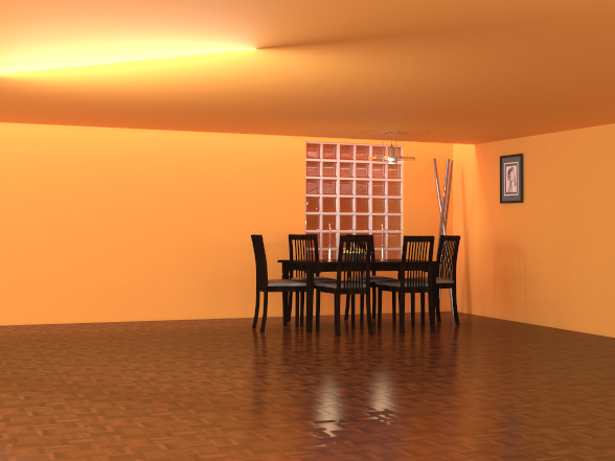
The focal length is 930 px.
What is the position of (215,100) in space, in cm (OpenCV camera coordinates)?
(-62, -88, 625)

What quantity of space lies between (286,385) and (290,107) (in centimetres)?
224

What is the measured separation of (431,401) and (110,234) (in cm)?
455

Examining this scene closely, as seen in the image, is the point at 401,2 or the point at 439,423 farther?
the point at 439,423

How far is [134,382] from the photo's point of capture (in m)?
5.18

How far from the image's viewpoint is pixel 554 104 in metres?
6.28

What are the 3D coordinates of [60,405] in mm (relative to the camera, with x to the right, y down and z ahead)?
(-1186, 835, 4506)

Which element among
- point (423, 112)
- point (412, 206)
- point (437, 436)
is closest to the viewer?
point (437, 436)

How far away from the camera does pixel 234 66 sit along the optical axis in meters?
4.90

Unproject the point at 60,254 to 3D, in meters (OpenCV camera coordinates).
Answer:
(-2.19, 0.21, 8.25)

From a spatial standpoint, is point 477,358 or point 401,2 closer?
point 401,2

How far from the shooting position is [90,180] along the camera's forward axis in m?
8.34

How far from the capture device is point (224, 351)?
21.2 feet

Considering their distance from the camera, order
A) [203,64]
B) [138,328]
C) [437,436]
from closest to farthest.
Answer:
[437,436]
[203,64]
[138,328]

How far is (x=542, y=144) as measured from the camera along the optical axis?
829cm

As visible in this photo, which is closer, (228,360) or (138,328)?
(228,360)

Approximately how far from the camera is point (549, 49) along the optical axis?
437 centimetres

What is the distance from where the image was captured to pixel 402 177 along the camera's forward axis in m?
9.53

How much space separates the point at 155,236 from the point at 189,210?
405 mm

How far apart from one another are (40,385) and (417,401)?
2034 mm

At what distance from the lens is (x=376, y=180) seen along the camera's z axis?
941cm

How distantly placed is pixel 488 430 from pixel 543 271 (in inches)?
178

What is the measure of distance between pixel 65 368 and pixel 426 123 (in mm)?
3503
